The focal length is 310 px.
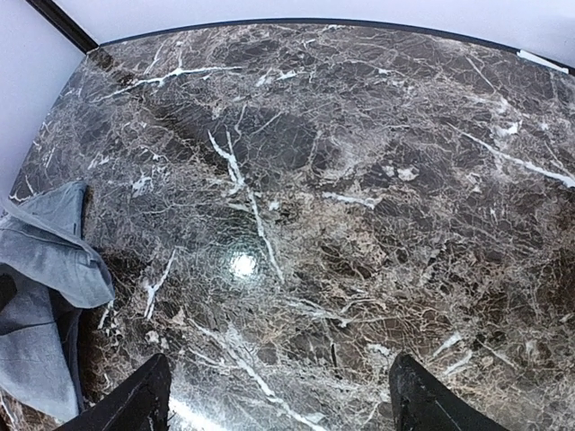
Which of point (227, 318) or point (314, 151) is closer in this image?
point (227, 318)

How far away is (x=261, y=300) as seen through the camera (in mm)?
228

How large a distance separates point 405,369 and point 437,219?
152mm

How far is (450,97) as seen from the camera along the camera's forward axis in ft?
0.752

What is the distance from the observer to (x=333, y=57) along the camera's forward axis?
0.923 ft

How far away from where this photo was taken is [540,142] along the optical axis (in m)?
0.190

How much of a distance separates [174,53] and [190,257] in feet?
0.975

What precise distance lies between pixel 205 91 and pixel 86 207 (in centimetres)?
20.4

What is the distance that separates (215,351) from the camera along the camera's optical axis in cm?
22.6

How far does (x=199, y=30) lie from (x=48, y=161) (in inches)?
12.92

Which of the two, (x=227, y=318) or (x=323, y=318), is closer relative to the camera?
(x=323, y=318)

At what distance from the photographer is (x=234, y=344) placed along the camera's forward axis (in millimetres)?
224

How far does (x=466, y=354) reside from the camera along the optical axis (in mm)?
169

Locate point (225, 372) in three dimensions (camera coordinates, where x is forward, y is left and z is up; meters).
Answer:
(0.218, 0.043, -0.122)

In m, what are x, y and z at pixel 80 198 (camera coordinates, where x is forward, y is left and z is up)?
(0.330, 0.249, 0.022)

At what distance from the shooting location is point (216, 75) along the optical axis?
32.6 cm

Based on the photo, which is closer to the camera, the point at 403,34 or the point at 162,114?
the point at 403,34

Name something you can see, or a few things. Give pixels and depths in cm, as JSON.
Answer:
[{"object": "shirt", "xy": [40, 269], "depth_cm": 19.3}]
